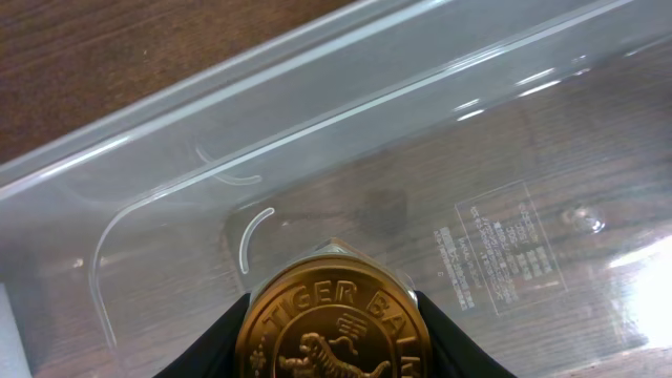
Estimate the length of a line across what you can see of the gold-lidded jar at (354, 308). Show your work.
Real size: about 3.5 cm
Opposite edges: (250, 308), (416, 308)
Size in pixels = 416 - 250 = 166 px
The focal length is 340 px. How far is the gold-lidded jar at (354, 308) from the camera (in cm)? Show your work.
Depth = focal length * real size / size in pixels = 340 * 3.5 / 166 = 7.2 cm
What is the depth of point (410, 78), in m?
0.147
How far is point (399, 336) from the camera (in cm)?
7.0
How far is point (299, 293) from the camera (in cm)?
7.3
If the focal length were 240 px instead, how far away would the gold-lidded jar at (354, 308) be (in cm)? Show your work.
Depth = focal length * real size / size in pixels = 240 * 3.5 / 166 = 5.1 cm
